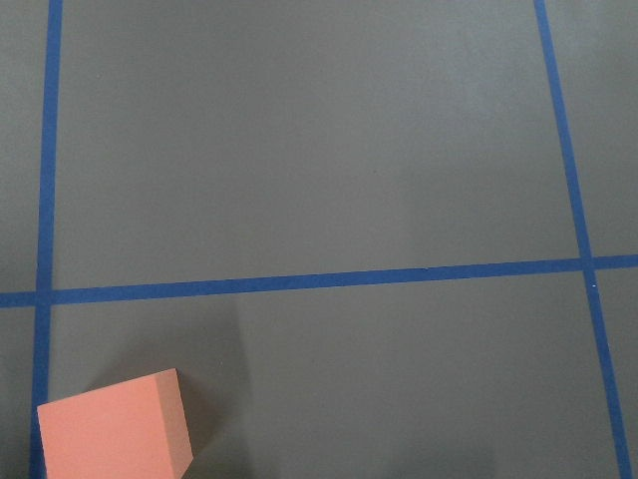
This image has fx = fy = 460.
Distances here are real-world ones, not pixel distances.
point 68,239 distance from point 114,143: 8 cm
point 68,239 depth from viewpoint: 32 cm
true distance point 436,26 to point 209,164: 22 cm
point 114,143 camera range: 34 cm
